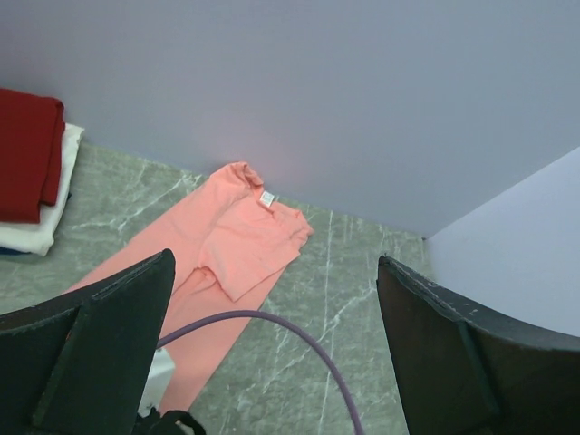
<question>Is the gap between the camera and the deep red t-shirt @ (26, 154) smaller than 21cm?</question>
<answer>no</answer>
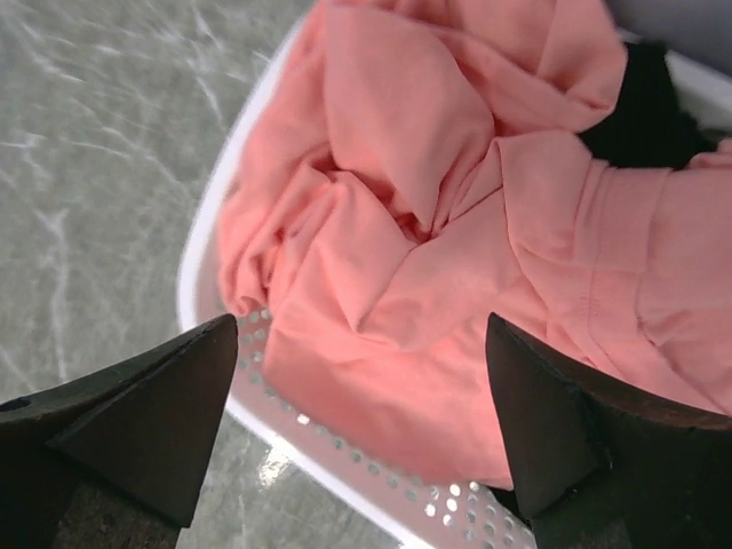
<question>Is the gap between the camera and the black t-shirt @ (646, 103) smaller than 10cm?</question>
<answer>no</answer>
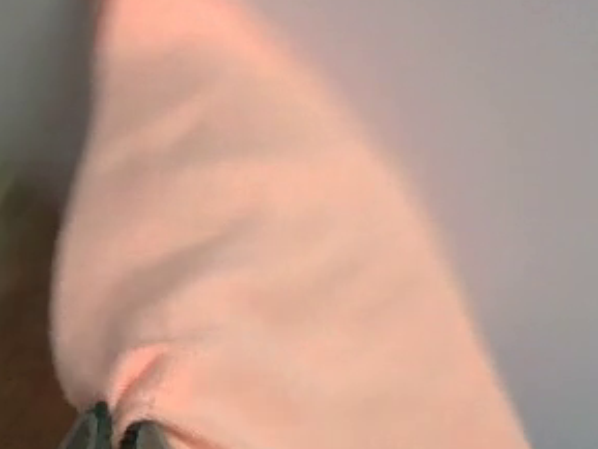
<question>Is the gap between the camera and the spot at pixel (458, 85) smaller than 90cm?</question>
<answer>yes</answer>
